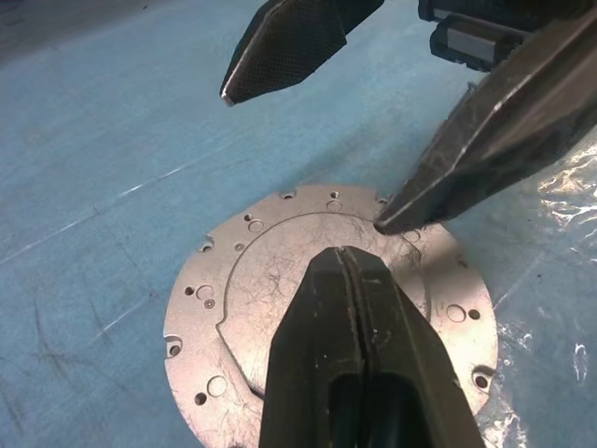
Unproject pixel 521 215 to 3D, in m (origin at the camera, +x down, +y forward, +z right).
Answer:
(-0.006, 0.168, 0.103)

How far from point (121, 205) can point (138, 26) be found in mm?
246

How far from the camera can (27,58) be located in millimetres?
334

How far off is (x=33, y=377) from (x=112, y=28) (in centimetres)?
34.3

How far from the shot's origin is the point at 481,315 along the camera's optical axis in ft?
0.37

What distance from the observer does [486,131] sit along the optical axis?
0.07m

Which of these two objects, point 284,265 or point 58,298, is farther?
point 58,298

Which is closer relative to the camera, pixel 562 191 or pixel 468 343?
pixel 468 343

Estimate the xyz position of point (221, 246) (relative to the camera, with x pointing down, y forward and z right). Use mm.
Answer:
(7, 132, -28)

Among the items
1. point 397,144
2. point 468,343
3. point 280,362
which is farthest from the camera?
point 397,144

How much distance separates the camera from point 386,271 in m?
0.08

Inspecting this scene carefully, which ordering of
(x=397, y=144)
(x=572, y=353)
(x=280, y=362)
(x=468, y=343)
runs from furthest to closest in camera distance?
(x=397, y=144)
(x=572, y=353)
(x=468, y=343)
(x=280, y=362)

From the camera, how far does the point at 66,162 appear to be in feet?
0.75

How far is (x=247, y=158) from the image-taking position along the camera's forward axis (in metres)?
0.21

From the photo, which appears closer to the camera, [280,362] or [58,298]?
[280,362]

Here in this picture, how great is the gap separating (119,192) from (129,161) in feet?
0.09

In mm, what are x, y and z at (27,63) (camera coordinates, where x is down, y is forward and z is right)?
(-150, 327, -247)

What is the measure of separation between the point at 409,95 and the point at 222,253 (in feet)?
0.56

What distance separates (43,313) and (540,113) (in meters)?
0.19

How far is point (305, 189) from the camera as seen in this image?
146mm

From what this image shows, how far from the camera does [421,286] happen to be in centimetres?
11.7

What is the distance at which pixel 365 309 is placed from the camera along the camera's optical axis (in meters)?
0.07

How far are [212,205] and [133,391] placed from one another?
93 mm
